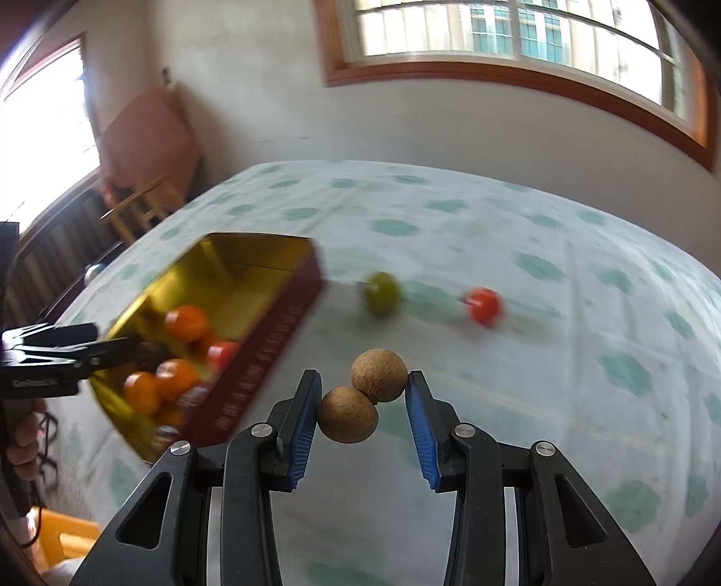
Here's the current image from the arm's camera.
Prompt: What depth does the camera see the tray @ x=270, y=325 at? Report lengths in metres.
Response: The tray @ x=270, y=325 sits about 0.199 m away.

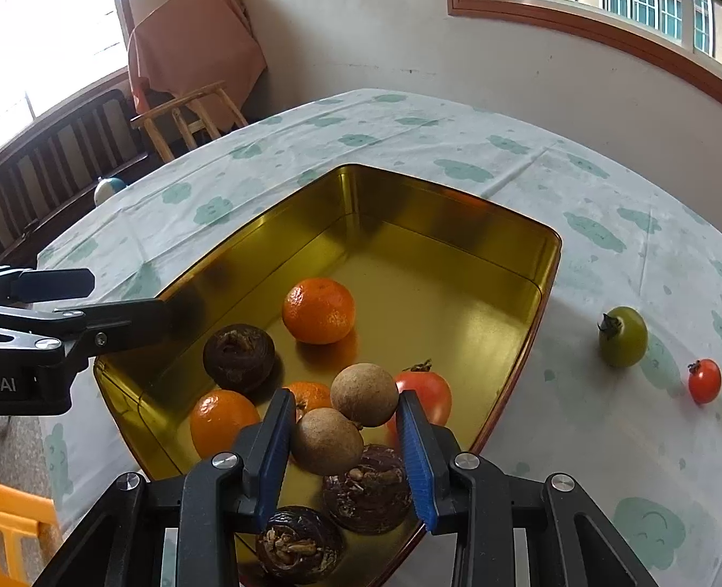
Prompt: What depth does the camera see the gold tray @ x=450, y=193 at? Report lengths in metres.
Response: The gold tray @ x=450, y=193 sits about 0.214 m away.

